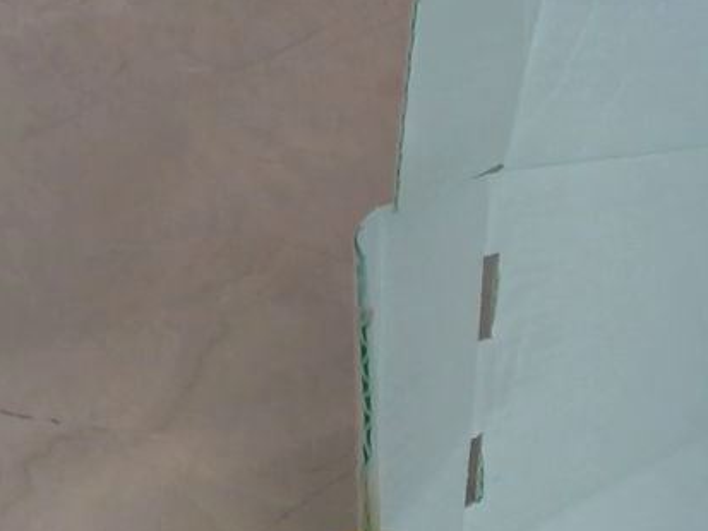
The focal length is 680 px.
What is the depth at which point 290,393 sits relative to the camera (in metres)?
0.229

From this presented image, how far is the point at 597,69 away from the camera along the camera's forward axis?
145 millimetres

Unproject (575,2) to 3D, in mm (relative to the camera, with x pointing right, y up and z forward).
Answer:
(43, 51, 134)

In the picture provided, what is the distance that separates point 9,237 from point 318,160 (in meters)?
0.110

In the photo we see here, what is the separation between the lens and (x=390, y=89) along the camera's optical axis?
281 millimetres

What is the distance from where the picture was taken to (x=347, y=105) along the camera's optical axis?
273 millimetres

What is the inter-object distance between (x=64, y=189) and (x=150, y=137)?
35 mm

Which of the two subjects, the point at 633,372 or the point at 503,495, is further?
the point at 633,372

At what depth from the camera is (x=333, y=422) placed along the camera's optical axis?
9.03 inches

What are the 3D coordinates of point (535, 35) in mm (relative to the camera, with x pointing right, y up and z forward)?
(34, 43, 130)

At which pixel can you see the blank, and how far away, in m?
[638,305], 0.182 m

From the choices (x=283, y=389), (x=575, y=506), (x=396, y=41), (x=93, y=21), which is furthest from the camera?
(x=396, y=41)

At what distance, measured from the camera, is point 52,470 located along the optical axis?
20.1 centimetres

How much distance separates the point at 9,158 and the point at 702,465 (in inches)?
10.17

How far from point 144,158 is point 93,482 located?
0.111 metres

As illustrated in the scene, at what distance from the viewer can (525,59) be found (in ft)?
0.426

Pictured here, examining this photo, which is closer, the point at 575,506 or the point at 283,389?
the point at 575,506

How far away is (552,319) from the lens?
162mm
